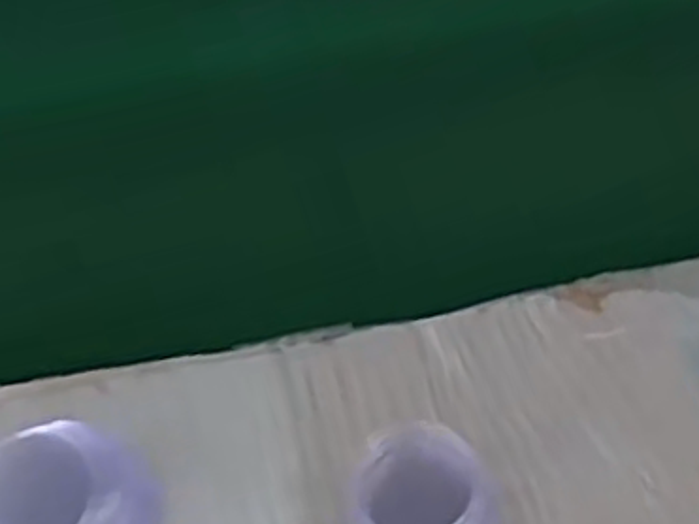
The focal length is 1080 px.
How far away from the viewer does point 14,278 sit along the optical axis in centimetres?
74.1

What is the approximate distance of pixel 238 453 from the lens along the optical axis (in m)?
0.395

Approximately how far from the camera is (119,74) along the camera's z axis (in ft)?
2.648

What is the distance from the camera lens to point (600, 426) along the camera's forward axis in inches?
15.58

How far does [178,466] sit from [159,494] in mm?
15

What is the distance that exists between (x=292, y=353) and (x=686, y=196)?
89.3 centimetres

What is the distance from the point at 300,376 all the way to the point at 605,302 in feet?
0.415

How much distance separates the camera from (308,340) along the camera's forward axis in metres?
0.429

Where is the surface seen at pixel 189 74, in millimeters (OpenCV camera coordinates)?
(-122, -144, 846)

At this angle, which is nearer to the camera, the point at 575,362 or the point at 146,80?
the point at 575,362

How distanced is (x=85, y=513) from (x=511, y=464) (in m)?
0.147

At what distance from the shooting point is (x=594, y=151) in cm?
117.1

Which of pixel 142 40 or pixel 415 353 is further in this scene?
pixel 142 40

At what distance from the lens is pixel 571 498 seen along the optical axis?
14.90 inches

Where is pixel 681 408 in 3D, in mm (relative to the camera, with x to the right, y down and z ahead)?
(125, 55, 399)

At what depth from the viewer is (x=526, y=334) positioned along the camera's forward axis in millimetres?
422

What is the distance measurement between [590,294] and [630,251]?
0.804 m

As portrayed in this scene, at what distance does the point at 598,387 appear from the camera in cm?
40.6

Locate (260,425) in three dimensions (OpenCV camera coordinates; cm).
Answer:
(-3.2, 6.0, 40.1)

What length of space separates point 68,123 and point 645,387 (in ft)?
1.661
